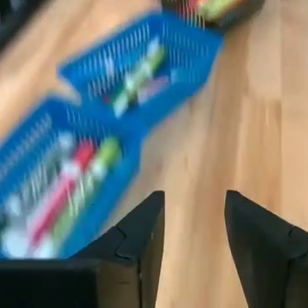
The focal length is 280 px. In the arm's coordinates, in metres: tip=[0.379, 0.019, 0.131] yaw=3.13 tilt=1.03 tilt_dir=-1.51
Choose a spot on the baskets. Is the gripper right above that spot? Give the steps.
Baskets: pixel (42, 197)
Going straight down, the gripper lands at: (205, 290)
Error right in the image ≈ -0.142 m
Error up in the image ≈ 0.074 m
Image right, in the arm's axes = (cos(yaw), sin(yaw)) = (cos(3.13), sin(3.13)) = (-1.000, 0.012)
Image up, in the arm's axes = (-sin(yaw), cos(yaw)) = (-0.012, -1.000)
Move = error right × image right + error up × image up = -0.142 × (-1.000, 0.012) + 0.074 × (-0.012, -1.000) = (0.141, -0.076) m
Target = tip + move = (0.379, 0.019) + (0.141, -0.076) = (0.520, -0.057) m
Length of the move = √(0.141² + (-0.076)²) = 0.160 m
Lined up (within 0.02 m)? 0.160 ≥ 0.02, so no
